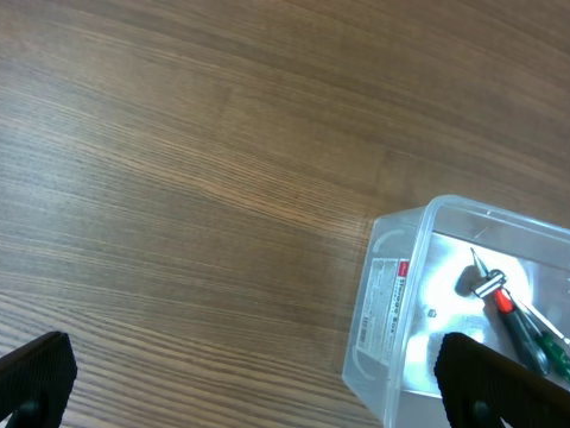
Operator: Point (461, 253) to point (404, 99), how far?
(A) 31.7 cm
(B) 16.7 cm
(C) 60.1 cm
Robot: B
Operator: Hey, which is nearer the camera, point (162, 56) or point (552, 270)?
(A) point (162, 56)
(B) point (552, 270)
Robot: A
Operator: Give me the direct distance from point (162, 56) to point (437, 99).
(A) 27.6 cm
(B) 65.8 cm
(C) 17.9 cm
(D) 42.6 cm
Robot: A
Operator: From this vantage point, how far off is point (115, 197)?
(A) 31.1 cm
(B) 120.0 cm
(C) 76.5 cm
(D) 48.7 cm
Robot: A
